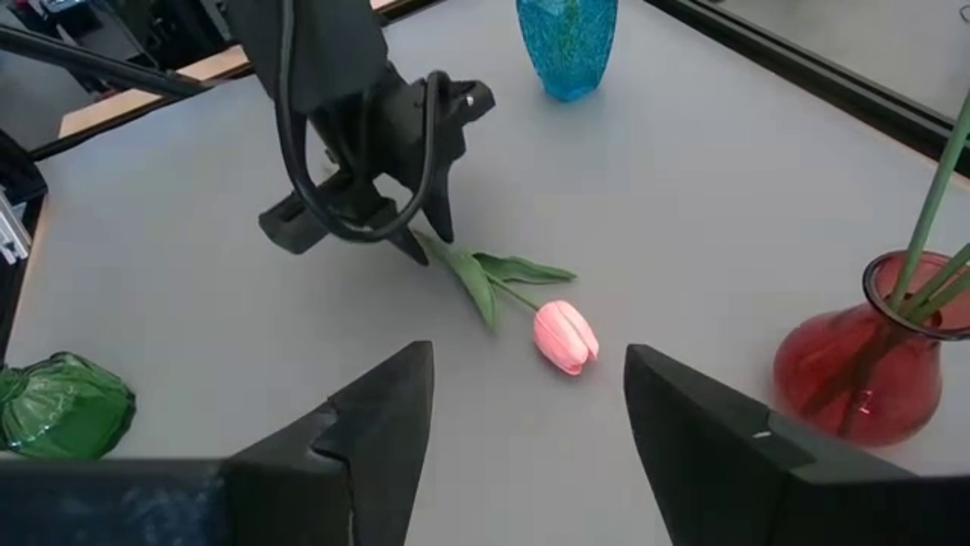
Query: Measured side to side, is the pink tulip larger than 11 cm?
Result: No
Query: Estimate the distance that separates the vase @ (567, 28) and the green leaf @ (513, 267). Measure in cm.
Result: 21.0
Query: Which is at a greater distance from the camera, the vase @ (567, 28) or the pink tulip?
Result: vase
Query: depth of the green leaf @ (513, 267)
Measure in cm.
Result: 36.3
